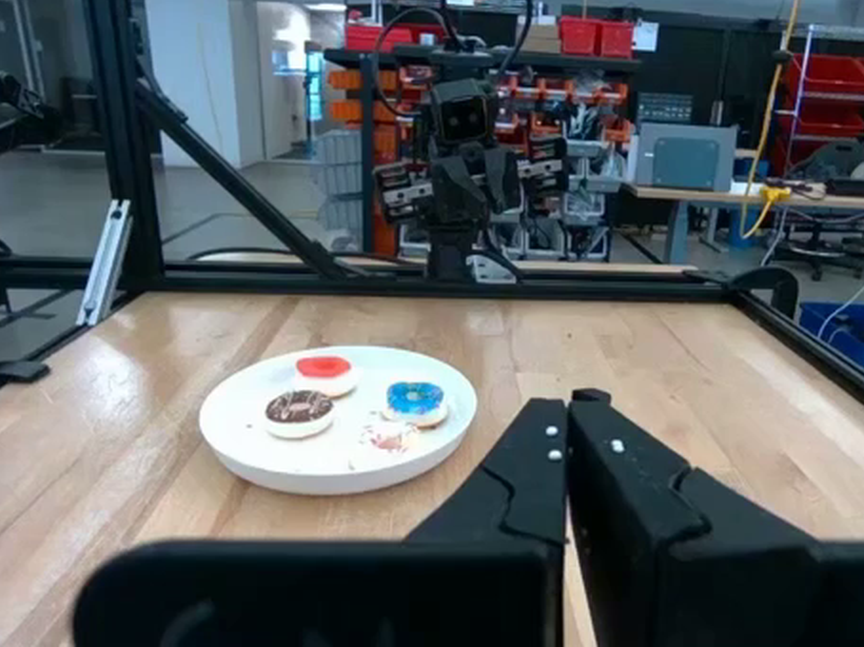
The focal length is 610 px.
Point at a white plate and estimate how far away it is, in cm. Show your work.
Position in the image: (324, 465)
Endpoints: (200, 420), (471, 420)
Span in pixels = 471 - 200 = 271 px
Actual span ≈ 18.3 cm
Distance from the camera = focal length × actual span / span in pixels = 610 × 18.3 / 271 = 41.2 cm
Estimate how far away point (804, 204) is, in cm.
219.6
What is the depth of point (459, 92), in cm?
55.9
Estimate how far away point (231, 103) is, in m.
4.591
